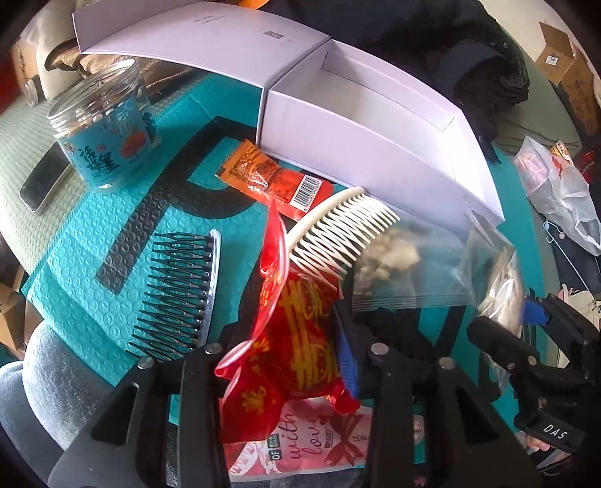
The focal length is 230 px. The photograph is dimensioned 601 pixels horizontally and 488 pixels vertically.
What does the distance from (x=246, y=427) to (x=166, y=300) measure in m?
0.085

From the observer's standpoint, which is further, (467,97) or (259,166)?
(467,97)

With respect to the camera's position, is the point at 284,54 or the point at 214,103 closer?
the point at 284,54

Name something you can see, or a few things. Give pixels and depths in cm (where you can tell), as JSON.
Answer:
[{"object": "black comb", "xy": [176, 296], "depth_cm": 11.9}, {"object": "phone", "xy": [41, 180]}, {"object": "box lid", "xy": [203, 41]}, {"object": "pink packet", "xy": [301, 439], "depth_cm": 9.4}, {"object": "red snack packet", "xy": [296, 330], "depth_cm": 9.6}, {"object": "white comb", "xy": [337, 233]}]

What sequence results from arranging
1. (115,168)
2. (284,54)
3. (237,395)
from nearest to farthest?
(237,395) → (115,168) → (284,54)

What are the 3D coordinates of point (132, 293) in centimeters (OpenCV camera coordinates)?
(-9.9, 3.2, 11.2)

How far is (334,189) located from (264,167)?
0.057 m

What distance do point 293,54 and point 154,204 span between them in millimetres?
169

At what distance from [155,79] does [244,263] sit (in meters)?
0.240

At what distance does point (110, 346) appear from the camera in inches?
3.71

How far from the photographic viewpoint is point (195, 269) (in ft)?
0.422

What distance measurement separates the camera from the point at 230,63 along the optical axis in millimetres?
123

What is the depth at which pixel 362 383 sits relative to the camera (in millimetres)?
65

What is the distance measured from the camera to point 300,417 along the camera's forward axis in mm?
102

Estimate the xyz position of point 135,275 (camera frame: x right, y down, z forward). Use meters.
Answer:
(-0.100, 0.021, 0.117)

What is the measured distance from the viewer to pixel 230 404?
6.3 cm

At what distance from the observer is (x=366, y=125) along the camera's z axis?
0.225 m

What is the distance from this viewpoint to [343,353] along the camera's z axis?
8.6 cm
